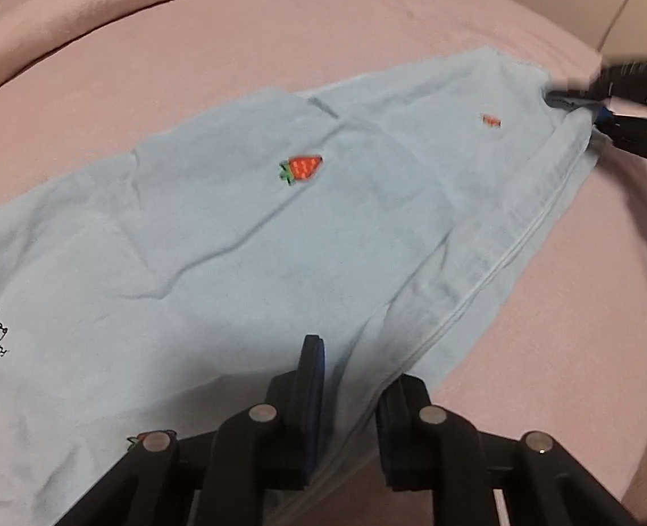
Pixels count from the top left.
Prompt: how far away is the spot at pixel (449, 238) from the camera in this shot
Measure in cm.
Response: 16cm.

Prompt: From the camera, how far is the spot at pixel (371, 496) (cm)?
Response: 11cm.

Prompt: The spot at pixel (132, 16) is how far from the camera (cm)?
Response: 29cm.

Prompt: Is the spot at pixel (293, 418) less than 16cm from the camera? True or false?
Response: True.

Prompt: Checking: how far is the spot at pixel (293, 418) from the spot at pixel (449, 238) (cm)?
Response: 12cm.

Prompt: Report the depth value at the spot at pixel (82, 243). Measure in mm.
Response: 149mm.

